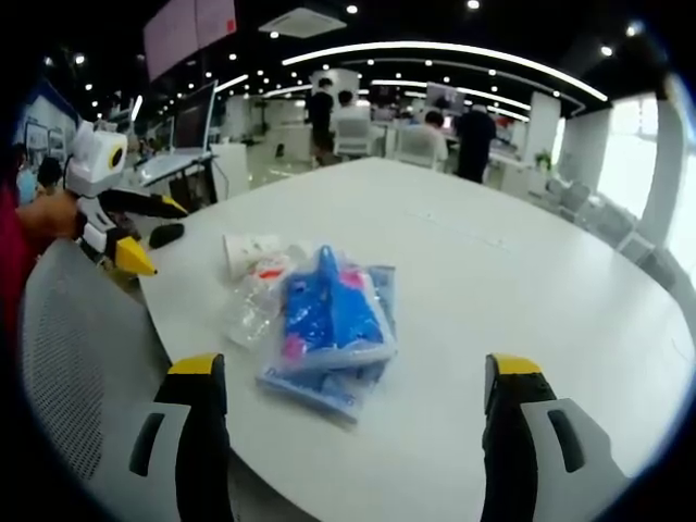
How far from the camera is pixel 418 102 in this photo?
13.420ft

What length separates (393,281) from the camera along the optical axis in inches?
12.51

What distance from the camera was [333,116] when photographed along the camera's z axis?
2.533 metres

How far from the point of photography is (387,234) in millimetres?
468

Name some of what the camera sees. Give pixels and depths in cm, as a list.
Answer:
- blue packet (332, 315): 20.1 cm
- black mouse (166, 236): 39.9 cm

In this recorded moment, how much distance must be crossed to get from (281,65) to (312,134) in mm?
2763

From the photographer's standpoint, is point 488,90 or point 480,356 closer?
point 480,356

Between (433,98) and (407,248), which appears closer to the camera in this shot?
(407,248)

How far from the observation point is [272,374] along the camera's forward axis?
0.194m

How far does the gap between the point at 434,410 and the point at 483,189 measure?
37.79 inches

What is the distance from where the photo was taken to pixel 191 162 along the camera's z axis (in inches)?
20.62

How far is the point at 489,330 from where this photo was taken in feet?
0.875

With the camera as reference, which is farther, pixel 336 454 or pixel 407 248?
pixel 407 248

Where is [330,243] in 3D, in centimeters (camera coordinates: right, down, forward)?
(-4.1, -2.7, 42.9)

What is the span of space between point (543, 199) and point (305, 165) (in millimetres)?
3923

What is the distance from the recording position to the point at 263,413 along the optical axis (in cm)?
17.2

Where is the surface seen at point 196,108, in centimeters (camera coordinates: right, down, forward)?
(-52.5, -50.3, 52.0)

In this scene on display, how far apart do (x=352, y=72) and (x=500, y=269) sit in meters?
5.886
